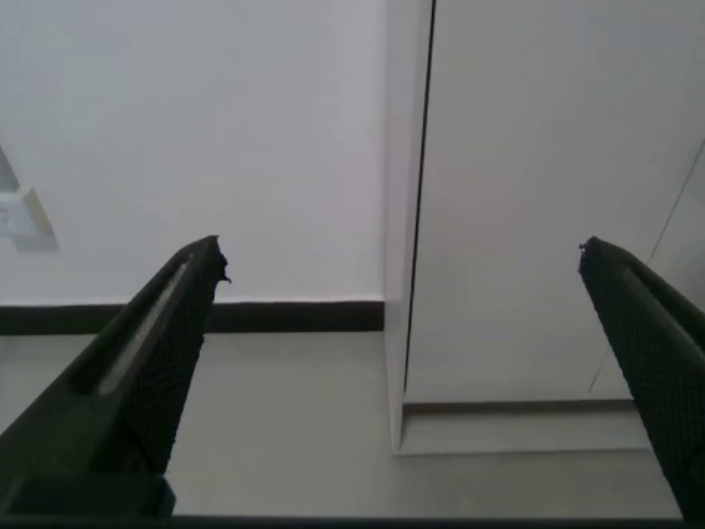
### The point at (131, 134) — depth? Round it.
74 cm.

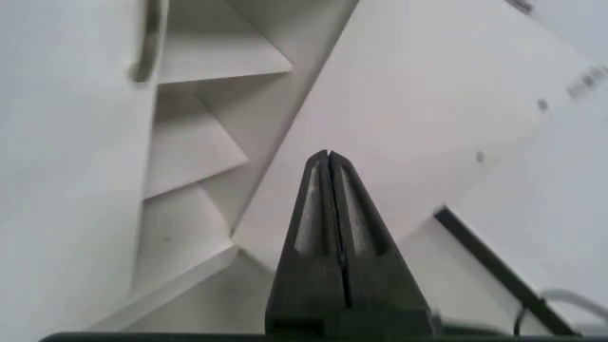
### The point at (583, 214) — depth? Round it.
79 cm.

